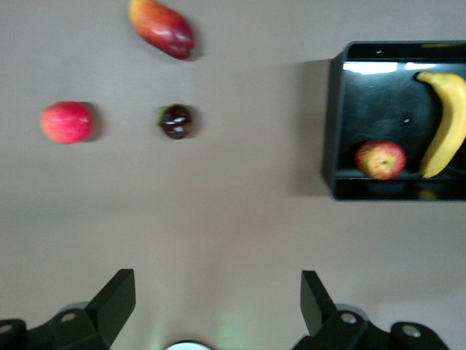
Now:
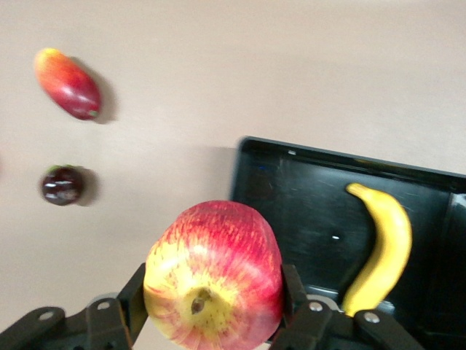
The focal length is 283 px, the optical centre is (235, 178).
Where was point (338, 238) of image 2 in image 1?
[408, 120]
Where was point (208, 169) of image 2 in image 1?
[296, 84]
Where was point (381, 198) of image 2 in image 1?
[448, 78]
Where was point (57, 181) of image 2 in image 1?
[175, 119]
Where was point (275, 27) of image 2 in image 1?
out of view
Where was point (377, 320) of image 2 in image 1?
on the gripper
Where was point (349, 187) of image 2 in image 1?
[419, 75]
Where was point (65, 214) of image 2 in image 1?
[176, 149]
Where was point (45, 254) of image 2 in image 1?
[164, 185]
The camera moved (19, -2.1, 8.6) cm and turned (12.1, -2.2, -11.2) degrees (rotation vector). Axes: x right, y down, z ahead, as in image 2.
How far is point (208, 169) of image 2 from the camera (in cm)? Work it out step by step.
Match in image 1: (296, 84)
Lens distortion: small
Without the rotation = (296, 84) rotated by (-12.1, 2.2, 11.2) degrees = (316, 160)
Shift in x = 316 - 208 = 108 px
Pixels from centre = 316 - 235 = 81 px
Depth = (focal length * move right - pixels from centre * move ahead) / shift = (283 * 19 - 81 * 8.6) / 108 = (5377 - 696.6) / 108 = 4680.4 / 108 = 43.3 cm
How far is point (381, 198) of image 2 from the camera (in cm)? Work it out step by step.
Match in image 1: (448, 78)
Lens distortion: small
Without the rotation = (448, 78) rotated by (-12.1, 2.2, 11.2) degrees = (467, 182)
Shift in x = 467 - 381 = 86 px
Pixels from centre = 467 - 235 = 232 px
Depth = (focal length * move right - pixels from centre * move ahead) / shift = (283 * 19 - 232 * 8.6) / 86 = (5377 - 1995.2) / 86 = 3381.8 / 86 = 39.3 cm
